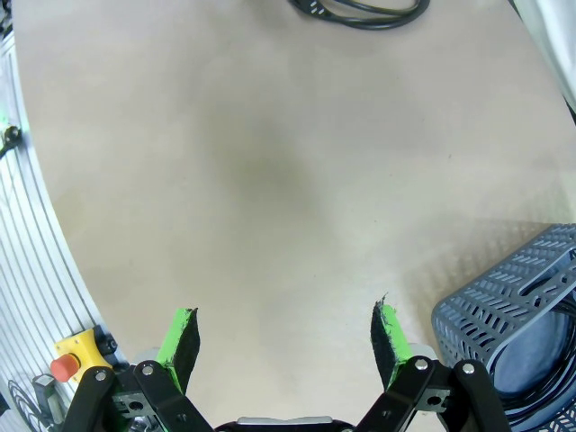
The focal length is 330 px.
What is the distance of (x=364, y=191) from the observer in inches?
11.26

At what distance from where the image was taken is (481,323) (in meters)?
0.21

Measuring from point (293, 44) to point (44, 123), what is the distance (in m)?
0.29

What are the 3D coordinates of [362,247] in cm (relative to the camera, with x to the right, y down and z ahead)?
(6.8, 2.2, 28.9)

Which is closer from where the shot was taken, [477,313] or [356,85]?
[477,313]

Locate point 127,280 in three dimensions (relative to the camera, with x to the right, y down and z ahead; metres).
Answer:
(-0.161, 0.057, 0.297)

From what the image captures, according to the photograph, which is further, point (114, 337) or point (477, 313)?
point (114, 337)

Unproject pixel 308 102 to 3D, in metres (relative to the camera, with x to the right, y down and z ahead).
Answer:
(0.019, -0.111, 0.283)

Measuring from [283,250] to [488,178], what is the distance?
0.710 ft

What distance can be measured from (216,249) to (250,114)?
0.13 meters

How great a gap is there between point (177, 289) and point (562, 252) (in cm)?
36.0

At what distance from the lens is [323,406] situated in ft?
0.98

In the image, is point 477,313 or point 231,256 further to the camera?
point 231,256

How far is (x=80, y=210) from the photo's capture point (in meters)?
0.29

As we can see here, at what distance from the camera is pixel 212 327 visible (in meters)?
0.30

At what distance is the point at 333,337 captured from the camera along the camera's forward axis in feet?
0.97

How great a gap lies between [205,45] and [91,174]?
0.17 meters

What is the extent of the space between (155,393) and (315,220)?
0.743 feet

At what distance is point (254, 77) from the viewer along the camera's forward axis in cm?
28.2

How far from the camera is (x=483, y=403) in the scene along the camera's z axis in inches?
2.62

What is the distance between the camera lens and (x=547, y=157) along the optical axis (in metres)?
0.28
